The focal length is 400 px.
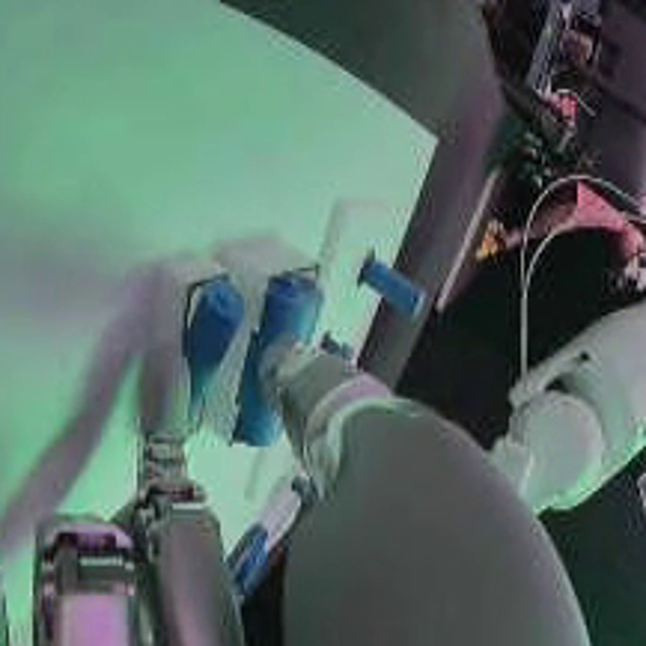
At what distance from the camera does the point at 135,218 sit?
4.12 inches

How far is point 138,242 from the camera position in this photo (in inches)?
4.26

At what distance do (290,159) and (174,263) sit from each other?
63 millimetres

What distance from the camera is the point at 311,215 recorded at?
0.638ft

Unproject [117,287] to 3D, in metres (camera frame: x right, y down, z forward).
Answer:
(-0.058, -0.011, 0.106)

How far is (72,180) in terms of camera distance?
3.27 inches

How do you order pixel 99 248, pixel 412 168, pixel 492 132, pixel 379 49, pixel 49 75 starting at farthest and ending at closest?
pixel 492 132 → pixel 412 168 → pixel 379 49 → pixel 99 248 → pixel 49 75

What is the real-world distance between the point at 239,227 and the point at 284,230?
0.107 ft

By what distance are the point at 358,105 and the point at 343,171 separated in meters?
0.028

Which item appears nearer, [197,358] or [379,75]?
[197,358]

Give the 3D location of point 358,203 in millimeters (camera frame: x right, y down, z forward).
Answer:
(22, -56, 238)

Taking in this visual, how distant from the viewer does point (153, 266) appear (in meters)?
0.117

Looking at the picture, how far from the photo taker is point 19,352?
0.268 feet

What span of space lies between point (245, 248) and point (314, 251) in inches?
2.51

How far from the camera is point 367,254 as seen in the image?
0.907ft

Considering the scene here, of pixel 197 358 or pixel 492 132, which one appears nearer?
pixel 197 358

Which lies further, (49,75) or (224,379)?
(224,379)

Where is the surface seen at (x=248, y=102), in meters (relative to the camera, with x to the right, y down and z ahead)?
(-0.022, -0.060, 0.129)

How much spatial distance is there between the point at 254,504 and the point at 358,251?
0.567ft

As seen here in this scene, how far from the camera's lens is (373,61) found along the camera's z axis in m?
0.193

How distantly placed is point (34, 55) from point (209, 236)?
0.077 metres

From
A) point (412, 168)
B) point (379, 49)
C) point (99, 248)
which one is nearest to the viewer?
point (99, 248)

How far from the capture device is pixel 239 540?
1.010ft
